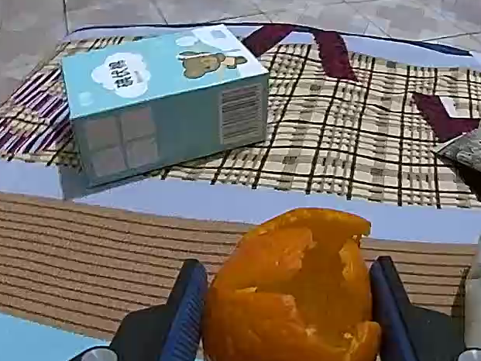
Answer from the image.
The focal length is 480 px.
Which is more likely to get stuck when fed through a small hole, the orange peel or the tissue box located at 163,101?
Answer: the tissue box
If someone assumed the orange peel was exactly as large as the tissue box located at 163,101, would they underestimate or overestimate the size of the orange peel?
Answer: overestimate
